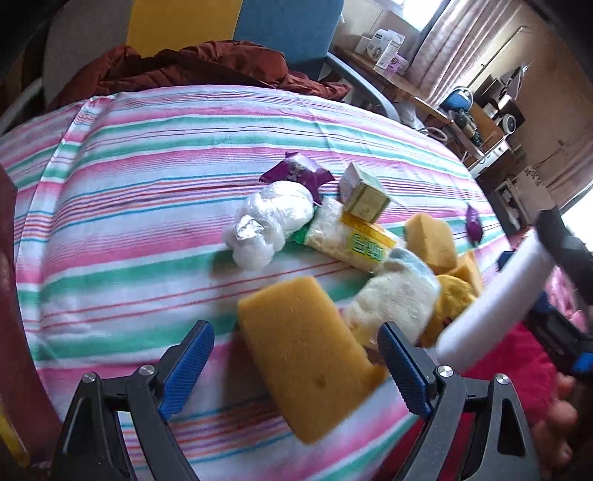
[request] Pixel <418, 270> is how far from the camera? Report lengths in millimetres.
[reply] About 150 mm
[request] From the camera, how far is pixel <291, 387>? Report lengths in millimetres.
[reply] About 95 mm
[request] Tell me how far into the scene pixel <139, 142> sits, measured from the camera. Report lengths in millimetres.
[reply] About 172 mm
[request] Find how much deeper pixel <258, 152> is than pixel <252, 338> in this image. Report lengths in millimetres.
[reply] About 118 mm
